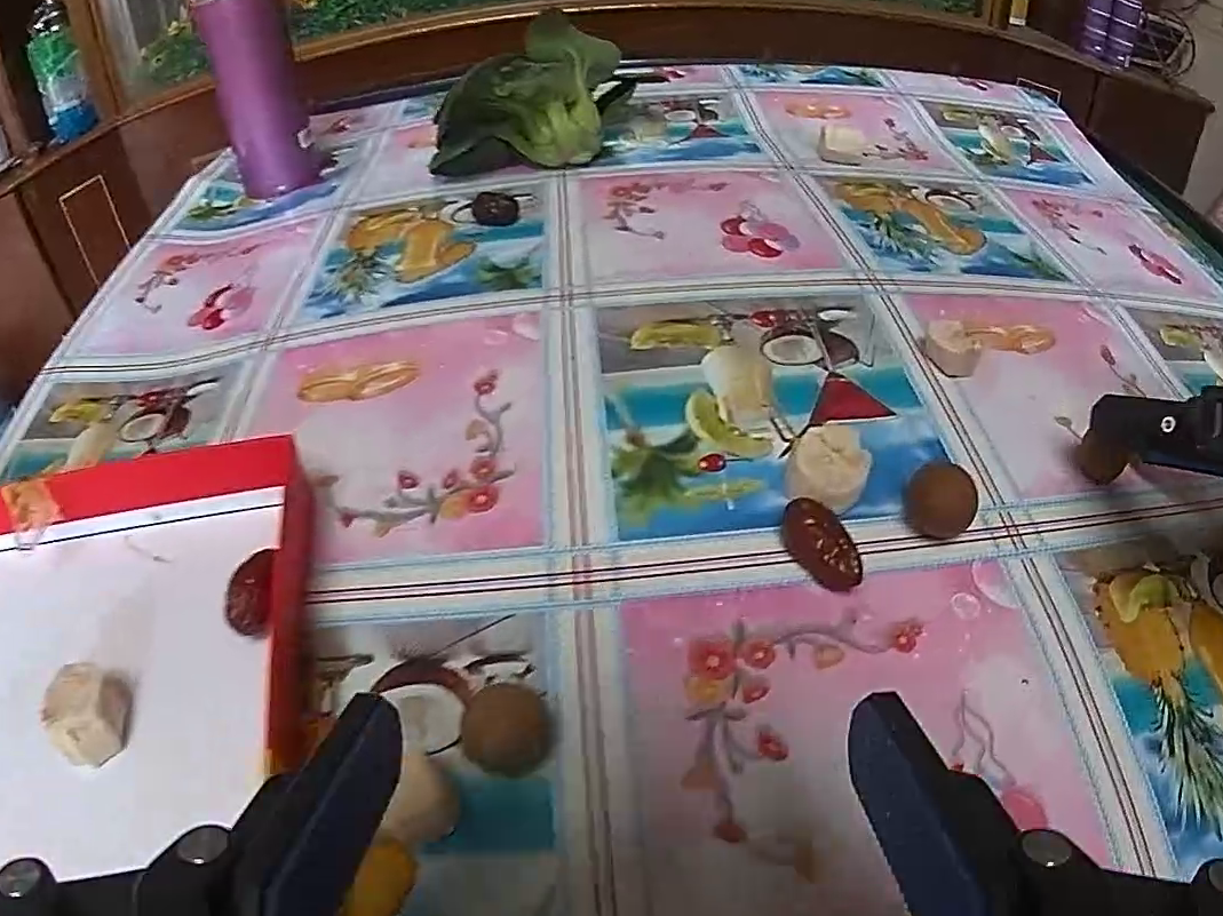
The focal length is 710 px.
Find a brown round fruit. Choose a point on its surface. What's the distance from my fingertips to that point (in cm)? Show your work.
Where the fingertips would meet: pixel (620, 704), depth: about 13.1 cm
Brown round fruit: pixel (505, 730), depth: about 16.1 cm
Forward = object depth - fingertip depth = 16.1 - 13.1 = 3.0 cm
Right of the fingertips: about -2.8 cm
Down from the fingertips: about 1.5 cm
Straight-line distance = sqrt(forward^2 + right^2 + down^2) = sqrt(3.0^2 + (-2.8)^2 + 1.5^2) = 4.4 cm
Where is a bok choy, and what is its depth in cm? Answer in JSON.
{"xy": [533, 106], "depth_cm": 36.9}
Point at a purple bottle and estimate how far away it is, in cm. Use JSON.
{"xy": [247, 66], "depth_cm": 35.4}
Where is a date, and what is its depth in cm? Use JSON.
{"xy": [823, 543], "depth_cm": 19.8}
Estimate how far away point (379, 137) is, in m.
0.480
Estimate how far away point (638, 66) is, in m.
0.538
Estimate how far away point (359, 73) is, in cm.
101.2
